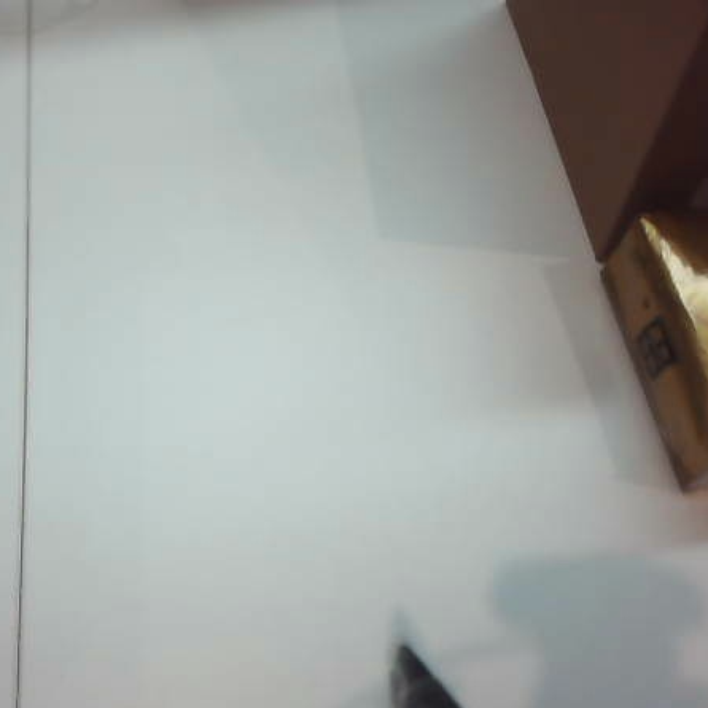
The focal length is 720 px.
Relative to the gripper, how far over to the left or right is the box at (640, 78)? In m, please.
0.193 m to the right
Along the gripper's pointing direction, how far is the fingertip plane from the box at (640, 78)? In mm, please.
Roughly 315 mm
